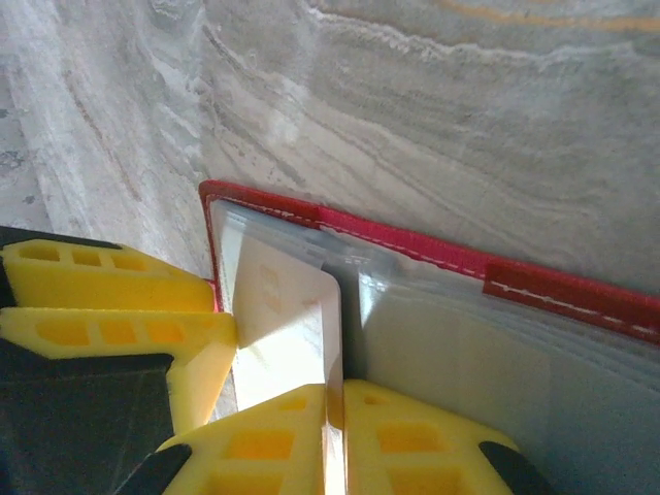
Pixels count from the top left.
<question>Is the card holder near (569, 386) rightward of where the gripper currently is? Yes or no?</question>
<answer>Yes</answer>
